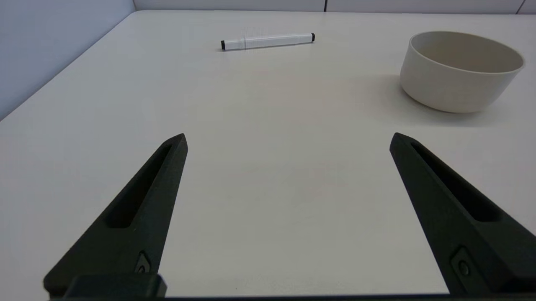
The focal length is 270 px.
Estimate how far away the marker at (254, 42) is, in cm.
44.4
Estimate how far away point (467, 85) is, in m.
0.27
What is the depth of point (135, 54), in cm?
41.5
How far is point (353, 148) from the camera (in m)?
0.26
